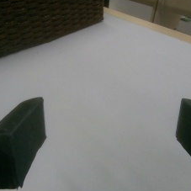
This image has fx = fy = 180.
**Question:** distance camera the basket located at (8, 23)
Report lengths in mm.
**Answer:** 332 mm.

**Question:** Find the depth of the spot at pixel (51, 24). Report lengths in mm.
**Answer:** About 395 mm from the camera.

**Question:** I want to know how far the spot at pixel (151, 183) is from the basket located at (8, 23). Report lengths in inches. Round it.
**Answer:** That's roughly 14 in.

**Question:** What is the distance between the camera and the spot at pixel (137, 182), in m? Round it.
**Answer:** That's 0.19 m.

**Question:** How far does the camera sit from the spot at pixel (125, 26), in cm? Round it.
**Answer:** I'd say 49 cm.

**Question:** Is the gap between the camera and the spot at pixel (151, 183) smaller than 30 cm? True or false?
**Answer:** True.

